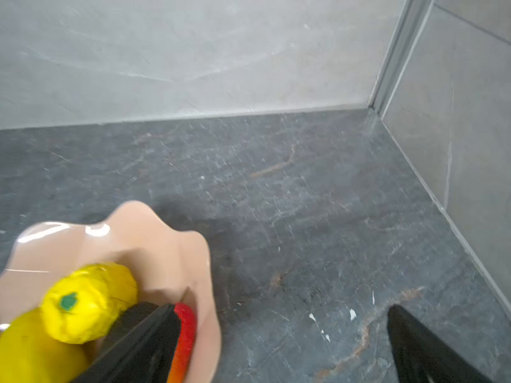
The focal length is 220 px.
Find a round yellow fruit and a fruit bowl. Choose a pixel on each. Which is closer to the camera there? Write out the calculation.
Round yellow fruit: pixel (90, 297), depth ≈ 18.7 cm
Fruit bowl: pixel (165, 256), depth ≈ 24.3 cm
Compare the depths: 18.7 < 24.3
Answer: round yellow fruit
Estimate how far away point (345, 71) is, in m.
0.445
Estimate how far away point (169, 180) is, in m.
0.353
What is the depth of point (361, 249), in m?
0.295
